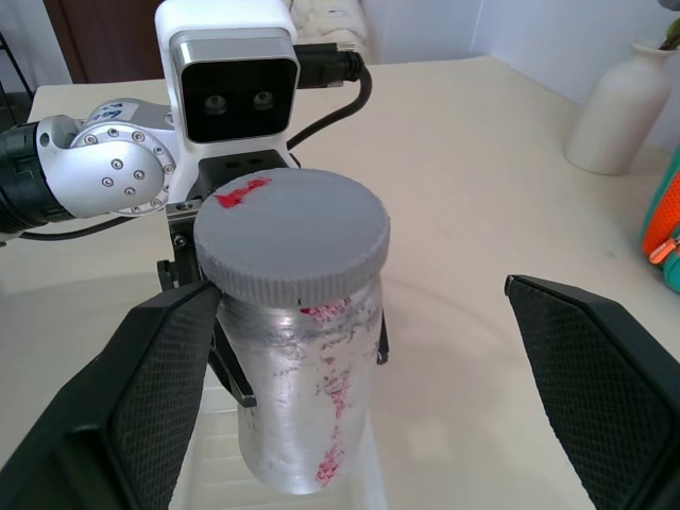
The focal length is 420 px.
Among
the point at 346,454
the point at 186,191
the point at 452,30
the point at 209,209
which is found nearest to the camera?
the point at 209,209

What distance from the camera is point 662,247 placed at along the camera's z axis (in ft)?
1.153

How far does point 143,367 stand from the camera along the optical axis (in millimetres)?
63

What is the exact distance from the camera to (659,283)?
372mm

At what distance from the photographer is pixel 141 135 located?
0.730 feet

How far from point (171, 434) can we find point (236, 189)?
0.072 m

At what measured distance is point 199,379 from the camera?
86mm

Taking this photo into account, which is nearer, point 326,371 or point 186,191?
point 326,371

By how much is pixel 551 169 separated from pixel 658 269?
17.7 cm

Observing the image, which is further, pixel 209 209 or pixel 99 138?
pixel 99 138

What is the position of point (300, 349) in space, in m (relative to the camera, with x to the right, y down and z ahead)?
(-0.009, 0.026, 0.110)

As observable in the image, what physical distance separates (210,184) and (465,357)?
0.732 feet

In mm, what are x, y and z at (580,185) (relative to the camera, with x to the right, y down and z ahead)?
(294, -79, 488)

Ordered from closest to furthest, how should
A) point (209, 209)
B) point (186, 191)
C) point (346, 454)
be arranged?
point (209, 209) < point (346, 454) < point (186, 191)

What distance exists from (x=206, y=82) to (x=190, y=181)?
0.059m

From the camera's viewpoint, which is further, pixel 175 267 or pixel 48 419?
pixel 175 267

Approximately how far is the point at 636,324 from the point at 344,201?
0.239 ft

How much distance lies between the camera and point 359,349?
0.119 metres

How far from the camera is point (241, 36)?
0.148 m

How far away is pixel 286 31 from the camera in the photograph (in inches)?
6.15

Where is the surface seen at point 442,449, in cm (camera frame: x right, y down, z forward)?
(6.7, 12.0, 25.1)

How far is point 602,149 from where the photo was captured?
1.601 ft

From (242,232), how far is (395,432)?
0.660ft
